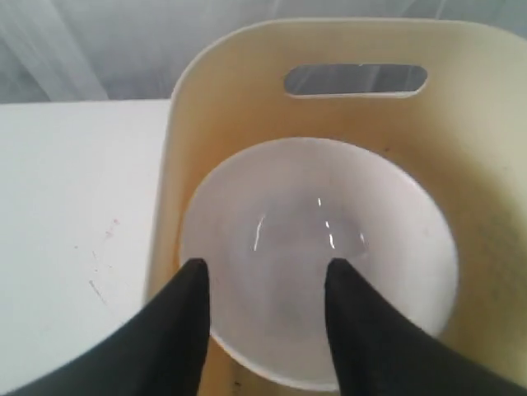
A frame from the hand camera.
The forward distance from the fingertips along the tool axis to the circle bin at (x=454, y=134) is 124 mm.
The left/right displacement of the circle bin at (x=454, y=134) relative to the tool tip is 107 mm to the right.
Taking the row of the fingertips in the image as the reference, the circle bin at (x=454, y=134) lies above it.
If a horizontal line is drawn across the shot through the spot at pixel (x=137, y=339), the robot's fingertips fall above it.
